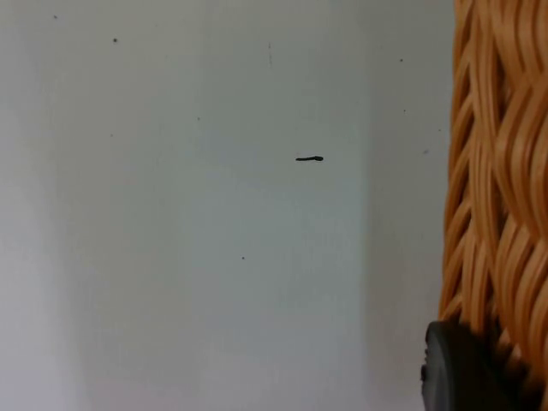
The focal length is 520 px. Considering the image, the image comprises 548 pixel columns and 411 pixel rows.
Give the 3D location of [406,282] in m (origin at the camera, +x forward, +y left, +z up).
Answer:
(0.292, -0.072, -0.038)

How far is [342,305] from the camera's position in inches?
10.94

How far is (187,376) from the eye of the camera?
0.251 metres

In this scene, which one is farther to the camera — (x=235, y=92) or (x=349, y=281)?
(x=349, y=281)

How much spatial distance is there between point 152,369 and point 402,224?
145 millimetres

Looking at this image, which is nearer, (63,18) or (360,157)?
(63,18)

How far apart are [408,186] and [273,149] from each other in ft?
0.263

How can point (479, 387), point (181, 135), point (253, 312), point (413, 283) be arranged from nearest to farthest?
1. point (479, 387)
2. point (181, 135)
3. point (253, 312)
4. point (413, 283)

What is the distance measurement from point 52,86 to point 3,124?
22 millimetres

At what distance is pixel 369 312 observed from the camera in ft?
0.940

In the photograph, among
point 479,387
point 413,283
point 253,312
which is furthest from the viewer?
point 413,283

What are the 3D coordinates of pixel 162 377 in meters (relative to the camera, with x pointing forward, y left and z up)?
(0.245, 0.053, -0.075)

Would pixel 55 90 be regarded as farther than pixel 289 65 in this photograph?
No

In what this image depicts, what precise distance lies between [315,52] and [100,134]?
100mm

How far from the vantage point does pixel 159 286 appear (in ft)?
0.767

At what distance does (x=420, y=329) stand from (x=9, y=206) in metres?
0.222

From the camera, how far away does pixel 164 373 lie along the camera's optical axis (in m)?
0.246

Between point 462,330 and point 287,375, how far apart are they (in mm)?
174

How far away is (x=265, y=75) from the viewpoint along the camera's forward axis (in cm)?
23.0

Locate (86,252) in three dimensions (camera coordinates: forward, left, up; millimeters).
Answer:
(218, 79, -15)

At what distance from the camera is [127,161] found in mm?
215

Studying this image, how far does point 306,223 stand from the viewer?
10.08 inches

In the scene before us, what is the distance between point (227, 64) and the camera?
0.222m
